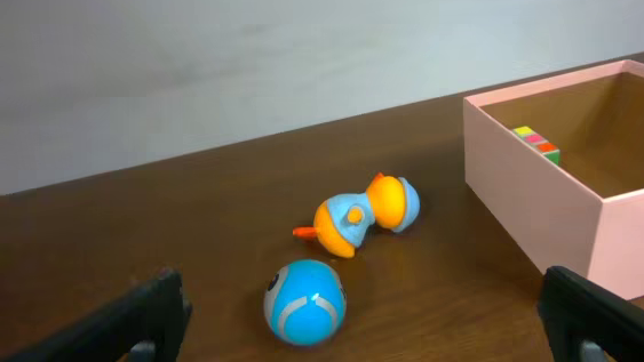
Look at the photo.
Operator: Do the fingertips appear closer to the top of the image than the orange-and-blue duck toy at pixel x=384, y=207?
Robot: No.
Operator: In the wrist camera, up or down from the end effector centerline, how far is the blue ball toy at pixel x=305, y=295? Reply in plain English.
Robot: The gripper's vertical error to the blue ball toy at pixel x=305, y=295, expressed in its own frame, is 12.1 cm down.
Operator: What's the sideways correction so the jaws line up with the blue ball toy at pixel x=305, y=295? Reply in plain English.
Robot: The left/right gap between the gripper fingers and the blue ball toy at pixel x=305, y=295 measures 4.0 cm left.
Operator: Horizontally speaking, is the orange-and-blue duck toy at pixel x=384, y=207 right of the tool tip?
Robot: Yes.
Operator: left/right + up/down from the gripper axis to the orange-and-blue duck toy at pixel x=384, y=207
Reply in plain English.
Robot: The alignment correction needed for the orange-and-blue duck toy at pixel x=384, y=207 in the gripper frame is 1.7 cm right and 12.2 cm down.
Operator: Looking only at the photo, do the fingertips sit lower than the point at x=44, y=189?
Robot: Yes.
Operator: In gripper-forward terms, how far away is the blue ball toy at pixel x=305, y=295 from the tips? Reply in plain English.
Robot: Moving straight along its axis, the tool tip reaches the level of the blue ball toy at pixel x=305, y=295 after 11.3 cm.
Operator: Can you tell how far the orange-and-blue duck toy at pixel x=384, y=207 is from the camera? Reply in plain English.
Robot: The camera sees the orange-and-blue duck toy at pixel x=384, y=207 at a depth of 34.6 cm.
